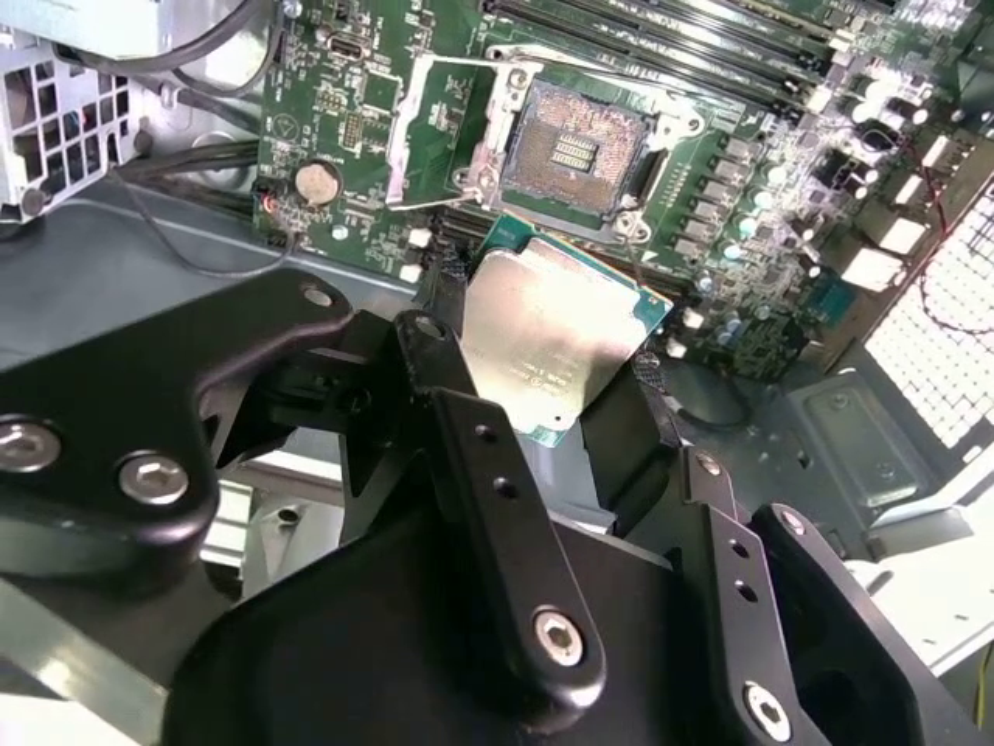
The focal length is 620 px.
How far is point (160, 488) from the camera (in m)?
0.061
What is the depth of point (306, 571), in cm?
6.6
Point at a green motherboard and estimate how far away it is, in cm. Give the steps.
Location: (699, 140)
Opposite edges: (260, 190), (879, 190)
Span in the image = 879 - 260 = 619 px
Physical span ~ 29.4 cm
Distance = focal length * physical span / span in the image = 620 * 29.4 / 619 = 29.4 cm
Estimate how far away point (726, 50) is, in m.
0.259
